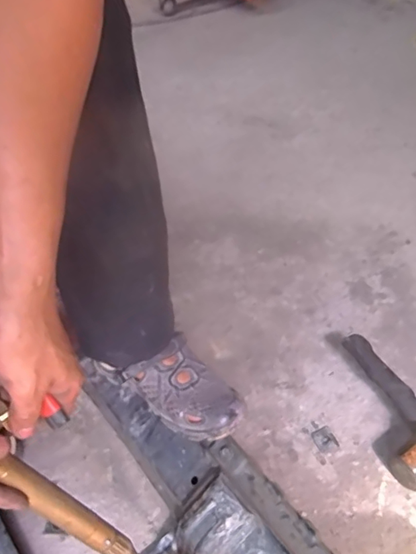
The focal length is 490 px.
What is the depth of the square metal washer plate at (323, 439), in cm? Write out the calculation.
Endpoints: (317, 428), (332, 452)
True size ~ 4.3 cm
Size in the image = sqrt((332 - 317)**2 + (452 - 428)**2) = 28 px
Depth = focal length * true size / size in the image = 490 * 4.3 / 28 = 75.2 cm
